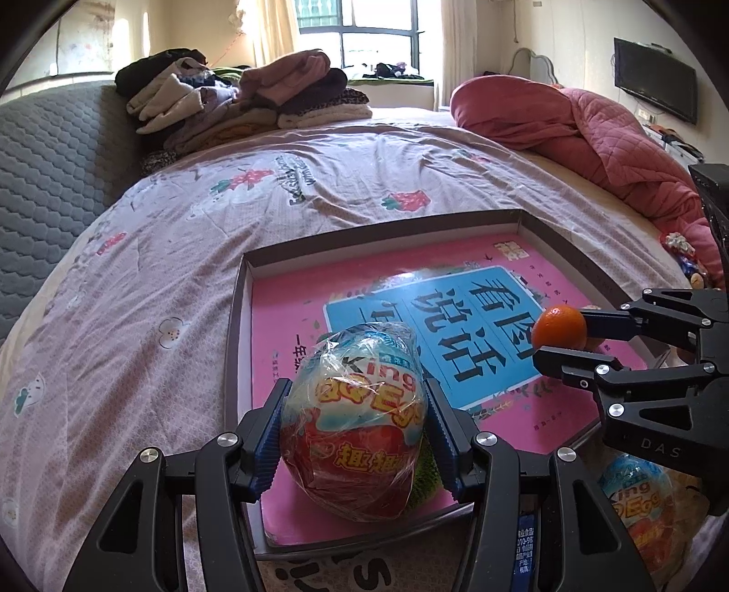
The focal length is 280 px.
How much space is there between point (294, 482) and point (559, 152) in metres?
0.908

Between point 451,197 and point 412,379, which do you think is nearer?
point 412,379

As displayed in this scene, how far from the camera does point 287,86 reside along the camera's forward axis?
0.780 metres

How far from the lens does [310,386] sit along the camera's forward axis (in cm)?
9.1

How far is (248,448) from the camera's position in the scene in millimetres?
71

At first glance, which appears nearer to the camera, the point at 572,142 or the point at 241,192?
the point at 241,192

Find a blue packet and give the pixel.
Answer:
(524, 547)

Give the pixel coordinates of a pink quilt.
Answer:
[592, 128]

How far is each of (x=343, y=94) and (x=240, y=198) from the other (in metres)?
0.923

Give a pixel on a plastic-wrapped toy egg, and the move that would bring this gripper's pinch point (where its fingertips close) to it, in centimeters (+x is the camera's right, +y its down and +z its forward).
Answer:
(353, 424), offset (-0.2, -0.1, -5.1)

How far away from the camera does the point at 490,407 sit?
146 mm

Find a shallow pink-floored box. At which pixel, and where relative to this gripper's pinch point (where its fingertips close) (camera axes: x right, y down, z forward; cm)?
(561, 242), offset (20.8, -10.8, 9.9)

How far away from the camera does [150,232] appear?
0.334 meters

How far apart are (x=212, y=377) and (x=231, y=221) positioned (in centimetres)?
23.6

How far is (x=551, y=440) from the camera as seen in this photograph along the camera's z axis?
12.4 centimetres

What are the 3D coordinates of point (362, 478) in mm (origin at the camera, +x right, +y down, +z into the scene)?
(1, 53, 78)

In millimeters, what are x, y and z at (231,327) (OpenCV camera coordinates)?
(-83, 10, 169)

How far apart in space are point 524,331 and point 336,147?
54.1cm

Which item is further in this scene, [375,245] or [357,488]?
[375,245]

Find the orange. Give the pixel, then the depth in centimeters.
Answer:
(558,326), 13.3 centimeters

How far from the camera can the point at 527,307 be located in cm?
20.2

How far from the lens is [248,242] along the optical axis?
0.288 metres
